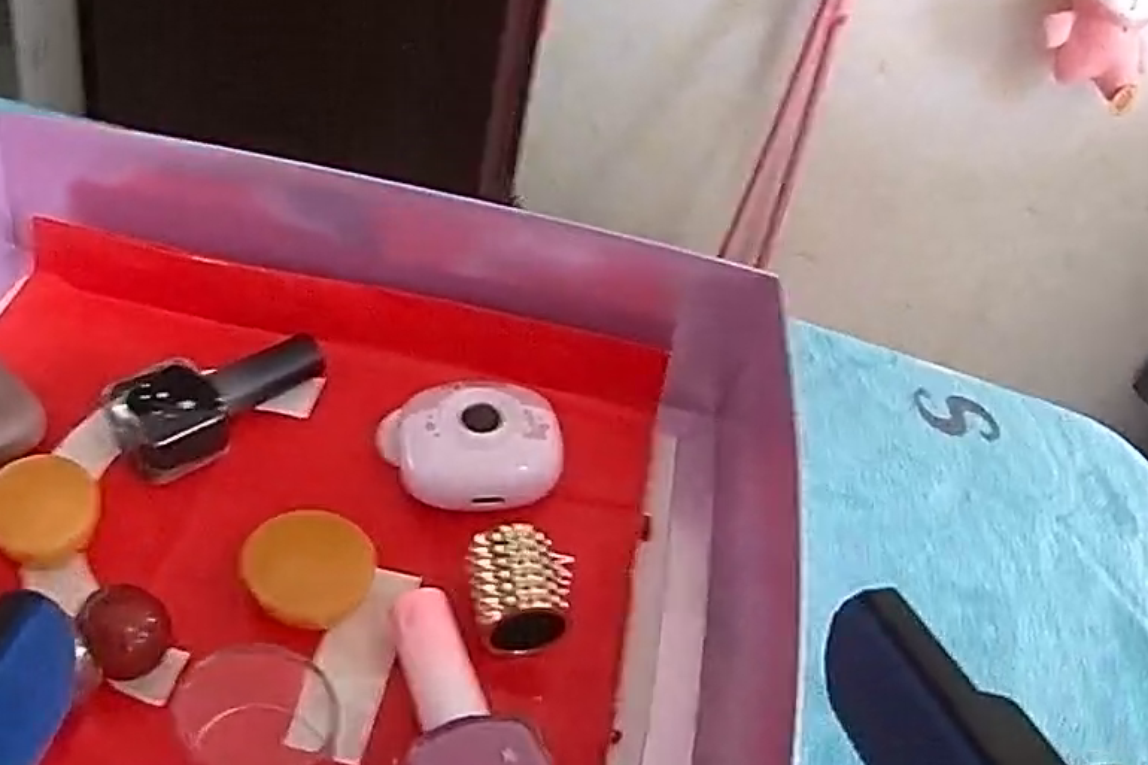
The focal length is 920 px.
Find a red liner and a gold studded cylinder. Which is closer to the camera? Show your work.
Red liner: at (109, 306), depth ≈ 33.9 cm
Gold studded cylinder: at (515, 568), depth ≈ 24.1 cm
Compare the depths: 24.1 < 33.9
Closer to the camera: gold studded cylinder
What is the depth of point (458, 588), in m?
0.26
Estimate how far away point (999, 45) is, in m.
1.01
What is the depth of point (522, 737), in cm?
20.6
